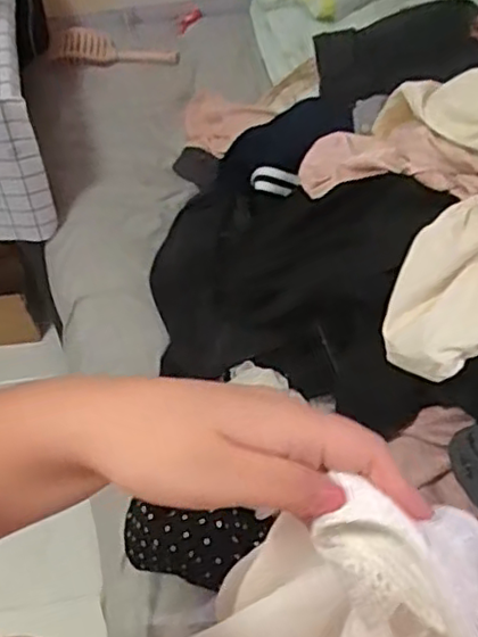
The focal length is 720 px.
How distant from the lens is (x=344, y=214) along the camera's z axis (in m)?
0.809

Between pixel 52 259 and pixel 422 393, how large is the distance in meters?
0.661

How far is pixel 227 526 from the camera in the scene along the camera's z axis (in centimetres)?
77.7

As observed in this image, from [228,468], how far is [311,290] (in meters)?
0.607

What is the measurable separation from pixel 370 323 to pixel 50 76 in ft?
2.721

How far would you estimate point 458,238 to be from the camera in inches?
29.63

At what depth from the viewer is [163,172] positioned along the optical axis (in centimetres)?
129.3

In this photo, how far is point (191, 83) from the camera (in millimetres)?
1357

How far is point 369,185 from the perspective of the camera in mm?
801

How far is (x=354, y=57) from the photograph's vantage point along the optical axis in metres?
1.058

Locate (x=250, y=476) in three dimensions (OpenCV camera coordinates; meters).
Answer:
(0.004, 0.057, 0.253)

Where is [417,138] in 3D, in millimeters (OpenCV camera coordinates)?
(189, -190, 808)

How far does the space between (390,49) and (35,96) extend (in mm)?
614

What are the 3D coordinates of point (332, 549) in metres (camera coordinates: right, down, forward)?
(0.037, 0.093, 0.282)

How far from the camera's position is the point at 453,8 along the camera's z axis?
102.6 centimetres

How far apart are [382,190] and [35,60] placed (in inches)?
32.80

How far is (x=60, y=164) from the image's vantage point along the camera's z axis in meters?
1.317
